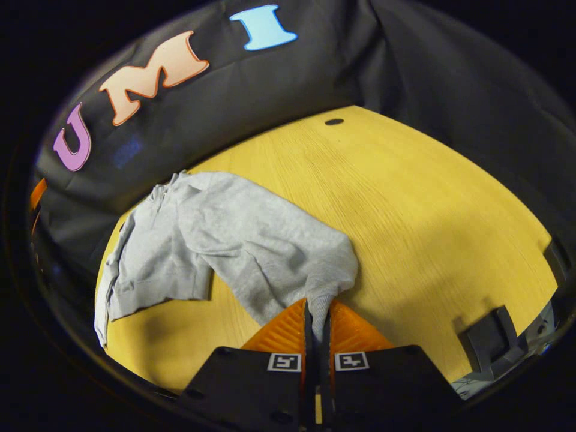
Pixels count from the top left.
Depth reading at the spot at (349, 231)? Use a full sentence.
The distance from the camera to the spot at (349, 231) is 22.6 cm.
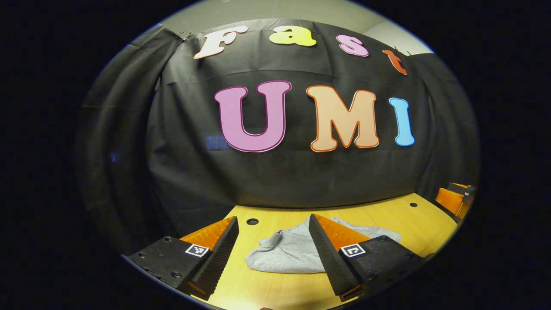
Depth reading at the grey zip-neck garment at pixel (289, 254)? Use a full sentence.
The distance from the camera to the grey zip-neck garment at pixel (289, 254) is 32.8 cm.
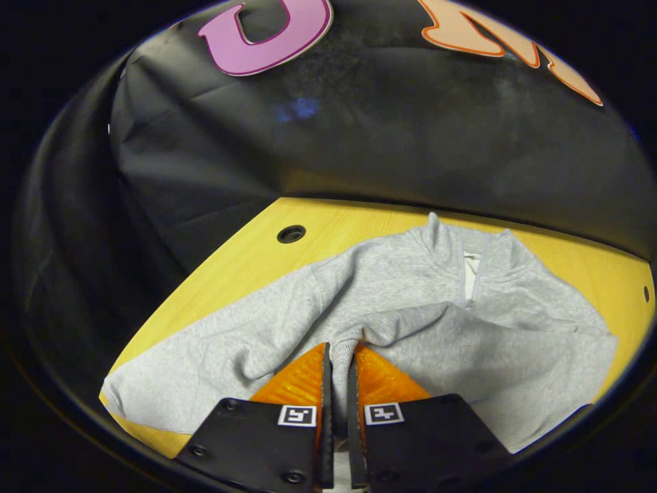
Depth reading at the spot at (417, 302)? Use a full sentence.
The distance from the camera to the spot at (417, 302) is 22.6 cm.
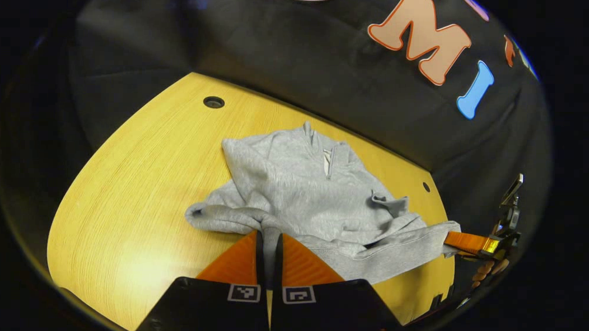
Depth reading at the collar at pixel (332, 147)? Use a full sentence.
The distance from the camera to the collar at pixel (332, 147) is 48.0 cm.
